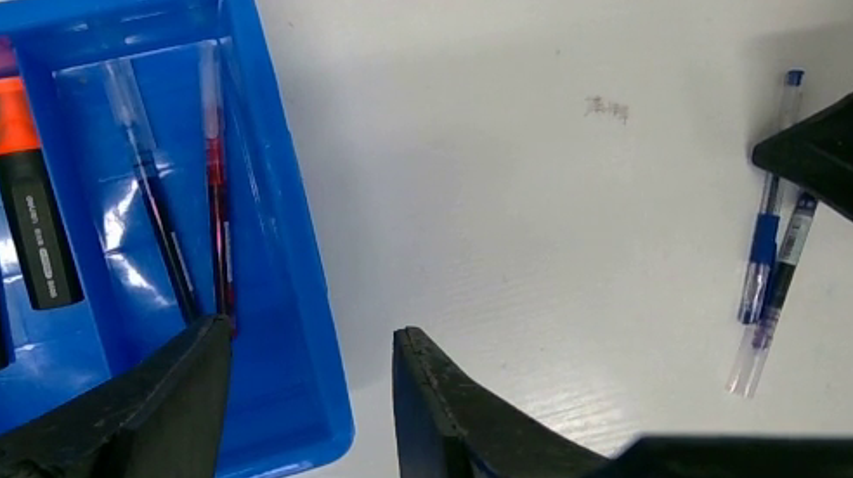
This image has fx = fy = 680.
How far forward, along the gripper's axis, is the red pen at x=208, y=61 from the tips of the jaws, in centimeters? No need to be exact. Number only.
20
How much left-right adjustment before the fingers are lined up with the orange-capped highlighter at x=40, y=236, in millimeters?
left: 128
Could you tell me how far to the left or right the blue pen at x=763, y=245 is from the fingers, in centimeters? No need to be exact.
right: 26
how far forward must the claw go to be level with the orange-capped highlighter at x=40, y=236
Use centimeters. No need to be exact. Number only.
12
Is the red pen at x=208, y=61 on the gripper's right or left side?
left
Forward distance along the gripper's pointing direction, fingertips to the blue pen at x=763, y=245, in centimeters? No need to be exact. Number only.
18
